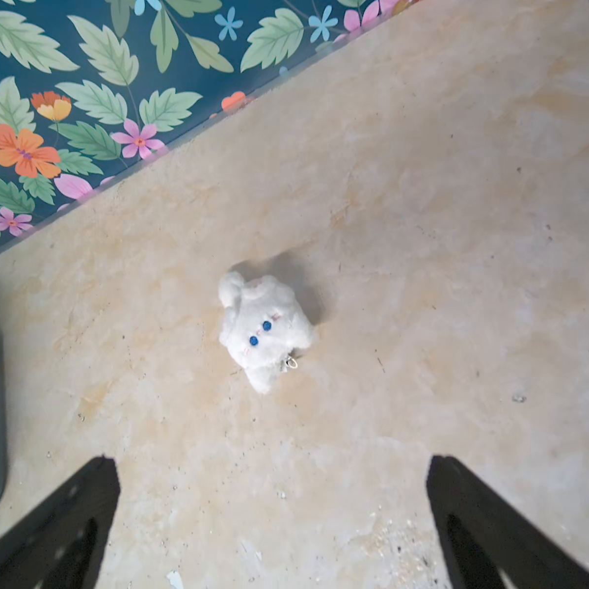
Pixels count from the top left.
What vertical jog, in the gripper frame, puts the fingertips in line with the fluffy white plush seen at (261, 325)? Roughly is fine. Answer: Down by 0.05 metres.
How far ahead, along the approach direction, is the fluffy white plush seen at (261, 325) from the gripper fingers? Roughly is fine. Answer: 0.15 metres.
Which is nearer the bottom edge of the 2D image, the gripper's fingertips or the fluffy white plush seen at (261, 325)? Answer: The gripper's fingertips.
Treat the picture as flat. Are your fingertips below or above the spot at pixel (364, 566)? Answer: Above.
